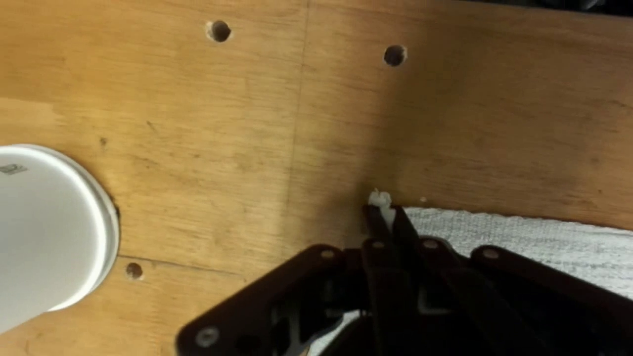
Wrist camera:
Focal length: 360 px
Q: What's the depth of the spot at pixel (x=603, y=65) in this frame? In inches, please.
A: about 6.0 inches
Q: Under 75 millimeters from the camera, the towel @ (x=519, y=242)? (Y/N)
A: N
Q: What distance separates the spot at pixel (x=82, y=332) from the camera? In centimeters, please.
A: about 20.9 centimeters
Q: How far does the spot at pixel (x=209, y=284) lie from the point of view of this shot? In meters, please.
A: about 0.194 meters
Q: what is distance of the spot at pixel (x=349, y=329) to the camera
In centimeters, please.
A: about 9.1 centimeters
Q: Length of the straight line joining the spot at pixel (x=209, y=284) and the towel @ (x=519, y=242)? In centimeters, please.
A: about 15.6 centimeters
